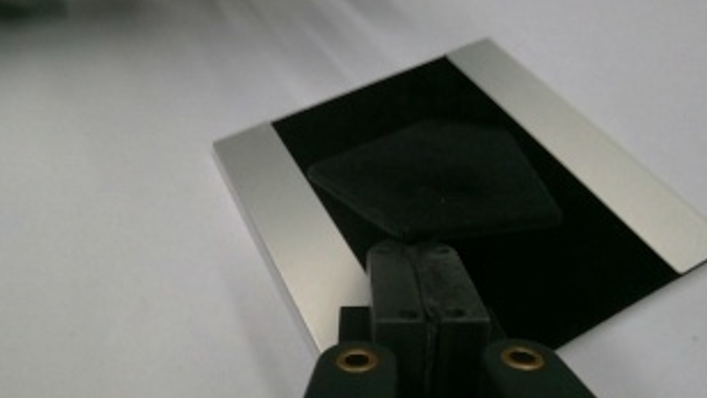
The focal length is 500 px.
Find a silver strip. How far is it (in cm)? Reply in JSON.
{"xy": [657, 213], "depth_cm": 20.4}
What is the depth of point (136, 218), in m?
0.215
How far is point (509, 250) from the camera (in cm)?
19.6
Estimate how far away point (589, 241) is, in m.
0.197
